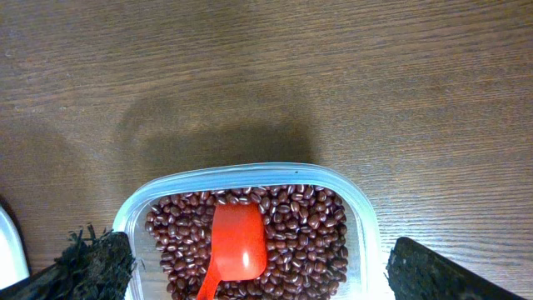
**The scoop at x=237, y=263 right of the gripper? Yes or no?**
no

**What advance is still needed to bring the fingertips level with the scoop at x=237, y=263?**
52 mm

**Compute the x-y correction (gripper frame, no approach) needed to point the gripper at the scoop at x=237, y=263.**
17 mm left; 64 mm down

